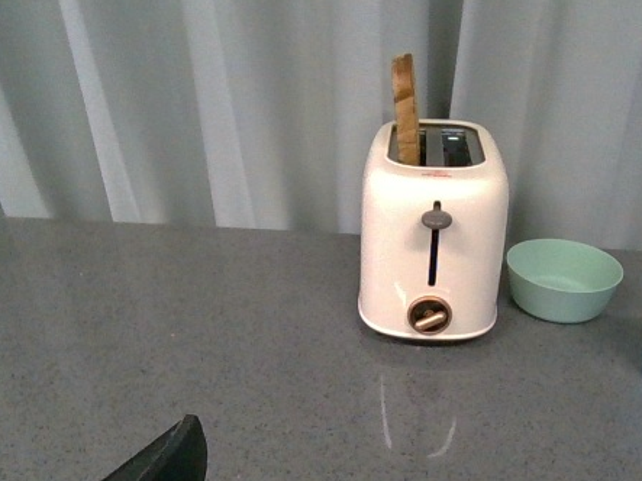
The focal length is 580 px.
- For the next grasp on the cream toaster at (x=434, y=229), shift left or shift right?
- right
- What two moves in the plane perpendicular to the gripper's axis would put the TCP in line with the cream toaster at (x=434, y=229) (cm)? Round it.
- 4 centimetres to the right; 10 centimetres down
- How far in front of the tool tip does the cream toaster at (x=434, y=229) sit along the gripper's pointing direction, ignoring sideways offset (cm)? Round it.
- 37 centimetres
